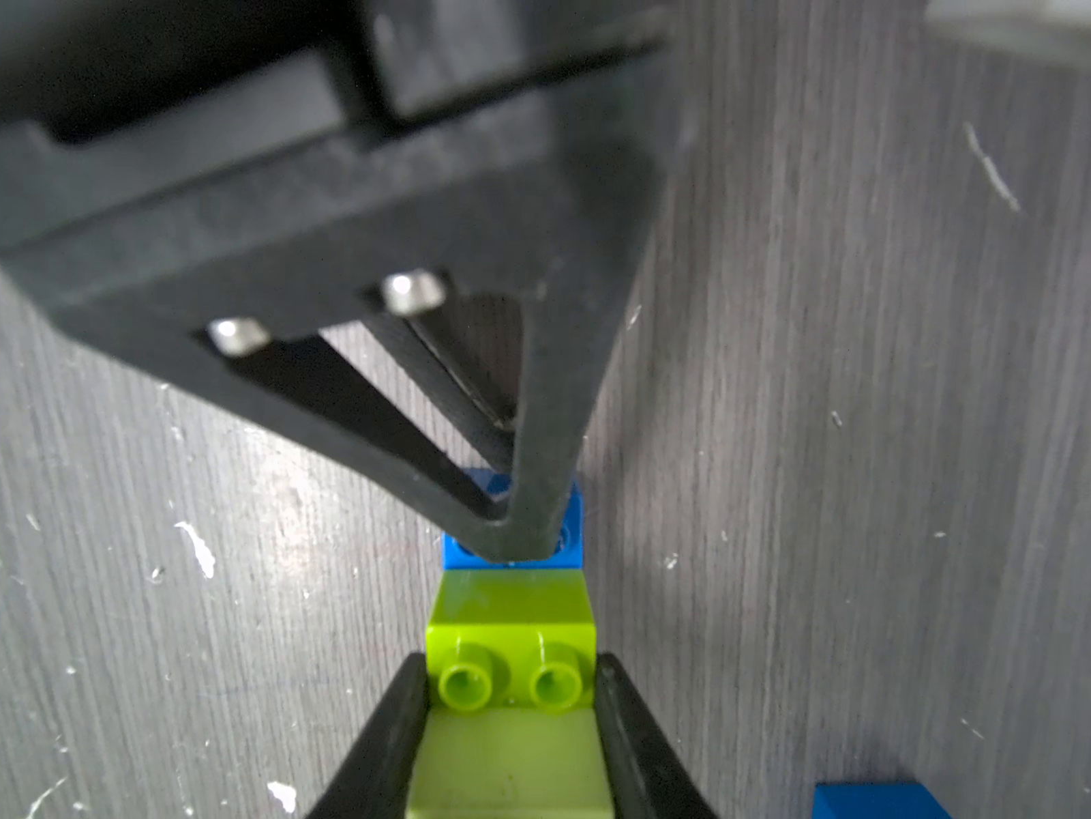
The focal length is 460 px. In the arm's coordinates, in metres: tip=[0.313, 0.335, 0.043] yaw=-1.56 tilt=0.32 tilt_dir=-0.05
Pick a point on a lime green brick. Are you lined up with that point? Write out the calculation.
Lime green brick: at (513, 629)
Where the gripper would land: (528, 674)
Gap right in the picture ~ -0.003 m
Gap up in the picture ~ 0.014 m
Picture right, in the arm's axes = (cos(yaw), sin(yaw)) = (cos(-1.56), sin(-1.56)) = (0.011, -1.000)
Picture up, in the arm's axes = (-sin(yaw), cos(yaw)) = (1.000, 0.011)
Move = gap right * picture right + gap up * picture up = -0.003 * (0.011, -1.000) + 0.014 * (1.000, 0.011) = (0.014, 0.003) m
Target = tip + move = (0.313, 0.335) + (0.014, 0.003) = (0.327, 0.338) m
Length of the move = sqrt(0.014**2 + 0.003**2) = 0.014 m
Lined up (within 0.02 m)? 0.014 < 0.02, so yes
